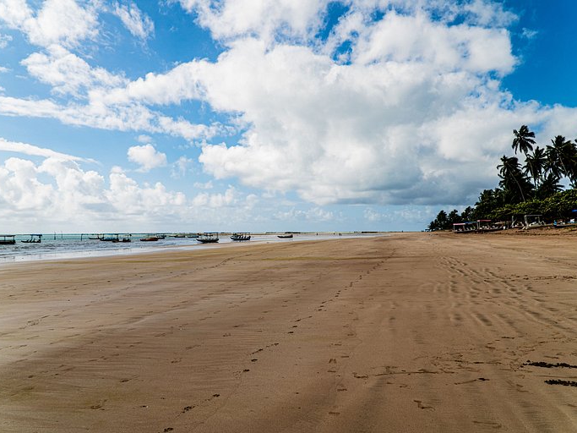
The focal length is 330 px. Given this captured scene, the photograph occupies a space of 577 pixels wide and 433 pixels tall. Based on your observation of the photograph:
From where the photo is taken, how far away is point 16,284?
14857 millimetres

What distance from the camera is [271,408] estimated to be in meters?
3.79

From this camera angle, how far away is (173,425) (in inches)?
138

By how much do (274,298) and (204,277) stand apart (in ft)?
21.8

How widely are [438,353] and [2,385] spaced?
6534 millimetres

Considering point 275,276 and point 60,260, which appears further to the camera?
point 60,260

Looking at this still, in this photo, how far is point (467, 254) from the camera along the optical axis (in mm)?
23372

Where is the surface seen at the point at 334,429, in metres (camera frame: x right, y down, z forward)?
(0.48, 2.18, 3.36)

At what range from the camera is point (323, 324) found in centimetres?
723

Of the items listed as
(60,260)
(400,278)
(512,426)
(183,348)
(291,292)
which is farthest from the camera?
(60,260)

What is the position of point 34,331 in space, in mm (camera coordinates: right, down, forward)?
(-5698, 2572, 7342)

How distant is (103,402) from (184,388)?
96cm

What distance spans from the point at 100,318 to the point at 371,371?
7.03 metres

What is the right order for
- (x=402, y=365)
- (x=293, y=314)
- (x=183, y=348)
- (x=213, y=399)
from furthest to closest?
(x=293, y=314) > (x=183, y=348) > (x=402, y=365) > (x=213, y=399)

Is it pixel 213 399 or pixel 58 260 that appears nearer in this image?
pixel 213 399

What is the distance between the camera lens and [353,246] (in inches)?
1612

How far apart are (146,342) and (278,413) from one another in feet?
12.2

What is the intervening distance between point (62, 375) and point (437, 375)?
546 cm

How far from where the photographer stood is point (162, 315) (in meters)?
8.57

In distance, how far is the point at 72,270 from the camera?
67.8ft

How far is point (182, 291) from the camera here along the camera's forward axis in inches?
480

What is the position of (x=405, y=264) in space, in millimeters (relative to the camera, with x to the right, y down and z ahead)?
(6659, 2743, 18740)

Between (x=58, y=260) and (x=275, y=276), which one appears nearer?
(x=275, y=276)
